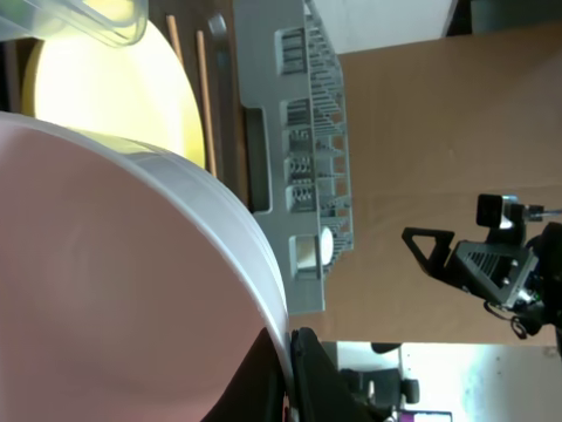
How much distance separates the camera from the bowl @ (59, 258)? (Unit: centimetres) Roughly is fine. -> roughly 13 cm
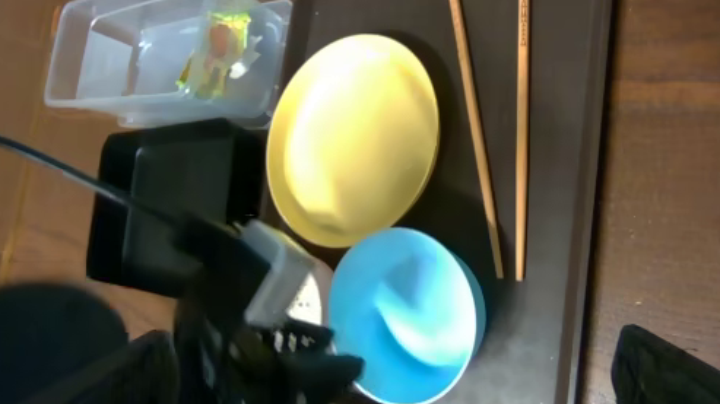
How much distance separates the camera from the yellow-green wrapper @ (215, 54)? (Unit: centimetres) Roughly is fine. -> roughly 43 cm
